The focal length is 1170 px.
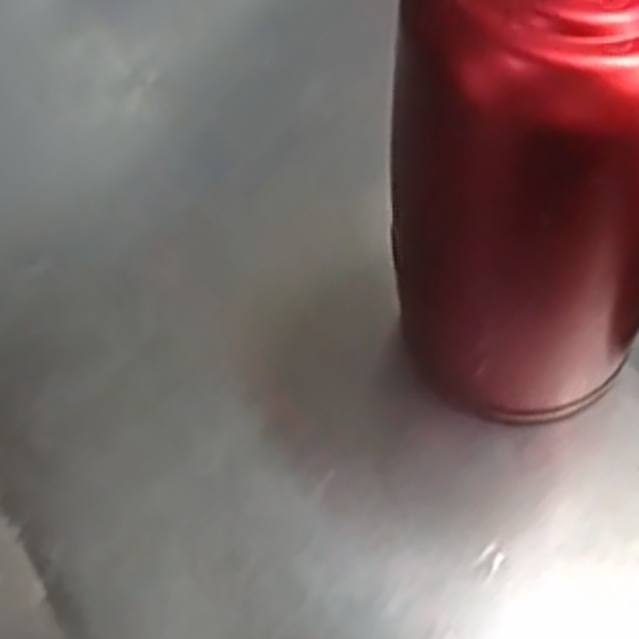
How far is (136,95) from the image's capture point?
0.619 m

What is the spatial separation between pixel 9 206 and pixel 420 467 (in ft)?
1.094

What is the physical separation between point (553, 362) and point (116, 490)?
14.1 centimetres

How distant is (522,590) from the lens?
0.353 meters

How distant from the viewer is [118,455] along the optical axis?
381mm

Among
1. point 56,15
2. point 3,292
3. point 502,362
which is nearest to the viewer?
point 502,362

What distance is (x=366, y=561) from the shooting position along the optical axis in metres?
0.361

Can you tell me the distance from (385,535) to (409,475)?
0.021m

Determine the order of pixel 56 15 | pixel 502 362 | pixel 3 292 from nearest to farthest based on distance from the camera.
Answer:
1. pixel 502 362
2. pixel 56 15
3. pixel 3 292

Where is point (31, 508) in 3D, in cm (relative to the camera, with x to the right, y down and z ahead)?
(-8.8, 5.7, 37.3)

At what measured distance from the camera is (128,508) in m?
0.372

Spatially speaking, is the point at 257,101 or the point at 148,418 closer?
the point at 148,418

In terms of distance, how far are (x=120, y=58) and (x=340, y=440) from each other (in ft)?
0.998

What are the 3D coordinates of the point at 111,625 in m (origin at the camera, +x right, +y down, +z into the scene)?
(-0.060, 0.088, 0.353)

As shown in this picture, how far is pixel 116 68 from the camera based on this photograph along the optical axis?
0.607 meters

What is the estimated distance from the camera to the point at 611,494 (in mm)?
368

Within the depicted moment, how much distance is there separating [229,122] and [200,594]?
350 mm

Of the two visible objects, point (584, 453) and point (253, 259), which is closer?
point (584, 453)

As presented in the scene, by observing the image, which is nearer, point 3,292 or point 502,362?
point 502,362

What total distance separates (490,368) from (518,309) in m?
0.028

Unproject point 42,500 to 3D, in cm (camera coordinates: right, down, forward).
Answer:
(-8.5, 5.5, 37.4)

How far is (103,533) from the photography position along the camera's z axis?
1.208ft

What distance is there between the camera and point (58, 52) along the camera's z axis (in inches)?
23.00
